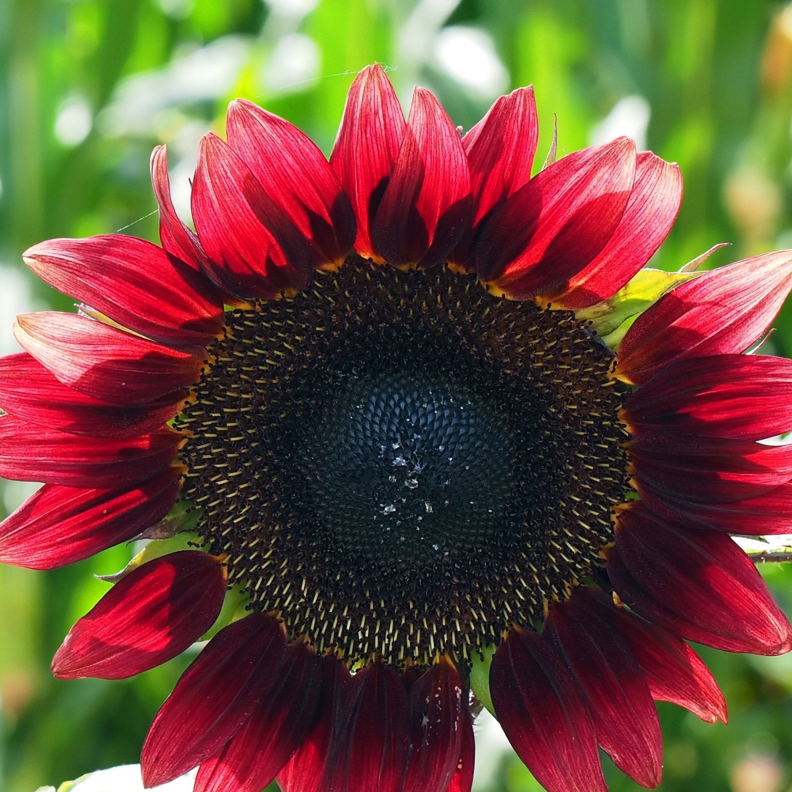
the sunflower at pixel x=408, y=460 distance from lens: 13 inches
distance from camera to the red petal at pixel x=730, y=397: 13 inches
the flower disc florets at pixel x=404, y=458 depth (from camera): 13 inches
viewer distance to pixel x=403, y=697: 13 inches
